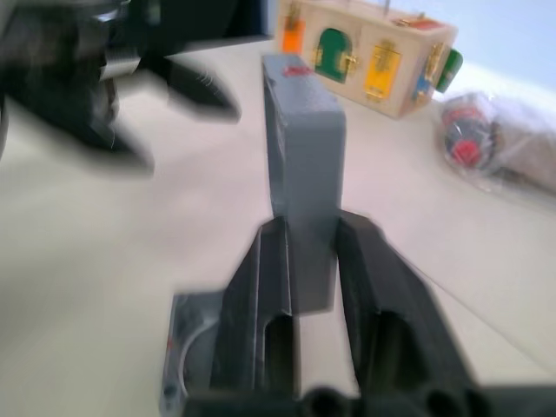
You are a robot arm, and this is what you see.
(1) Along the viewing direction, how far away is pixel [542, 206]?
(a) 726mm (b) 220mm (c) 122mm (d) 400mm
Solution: d
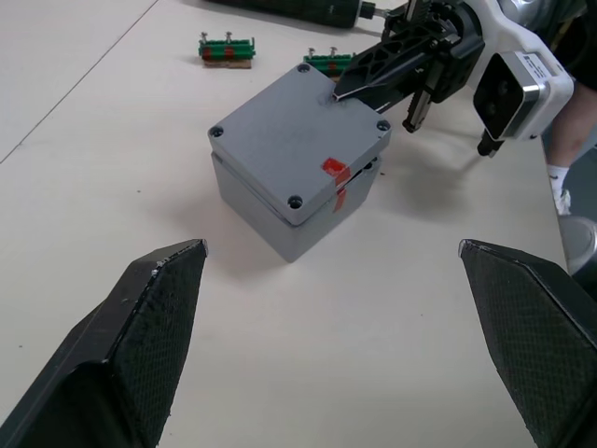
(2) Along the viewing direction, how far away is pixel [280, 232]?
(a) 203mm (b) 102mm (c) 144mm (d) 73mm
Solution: a
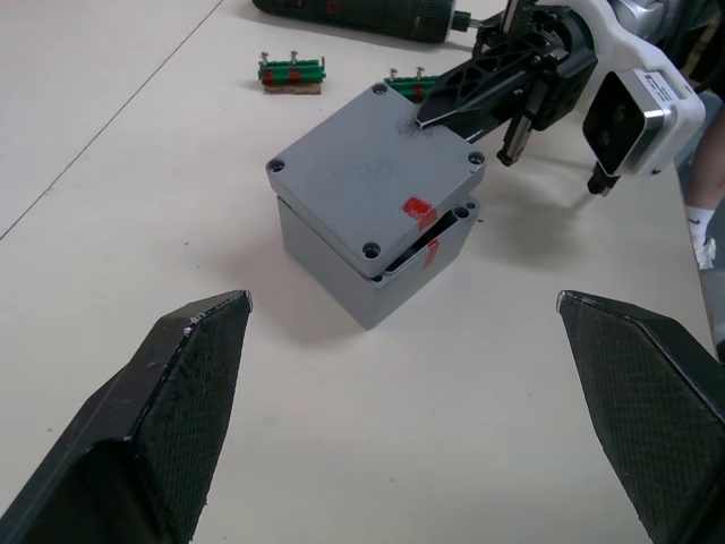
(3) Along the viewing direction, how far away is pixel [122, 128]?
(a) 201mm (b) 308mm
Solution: b
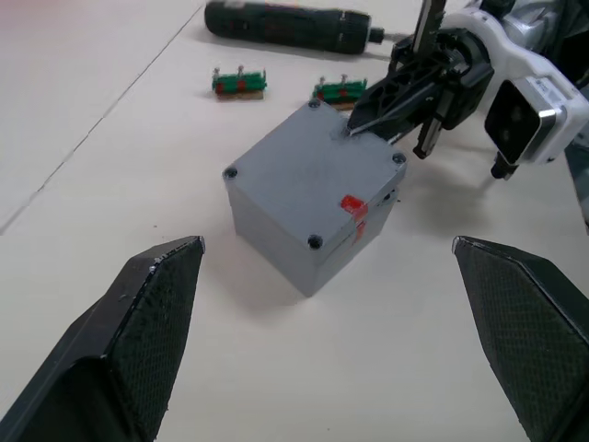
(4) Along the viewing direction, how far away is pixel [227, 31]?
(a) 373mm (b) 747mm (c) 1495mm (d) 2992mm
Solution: a
